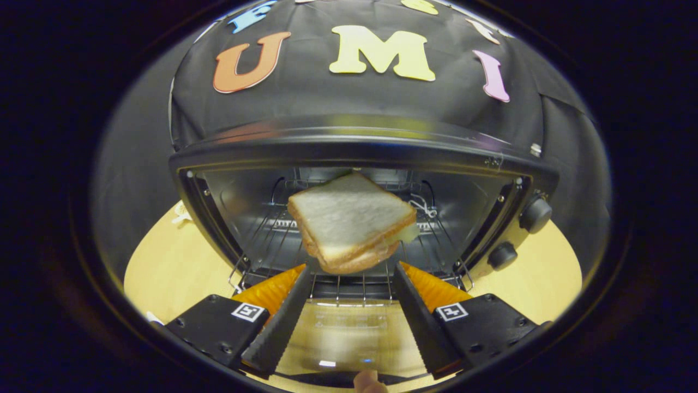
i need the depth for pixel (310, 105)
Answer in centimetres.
Close to 46.0 centimetres.
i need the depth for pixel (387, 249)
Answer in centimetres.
Close to 14.5 centimetres.
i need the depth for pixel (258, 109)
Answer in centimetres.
Close to 44.6 centimetres.
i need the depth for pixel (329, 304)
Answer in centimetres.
Close to 17.0 centimetres.
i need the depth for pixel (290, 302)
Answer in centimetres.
Close to 9.1 centimetres.
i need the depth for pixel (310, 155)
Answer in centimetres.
Close to 7.6 centimetres.
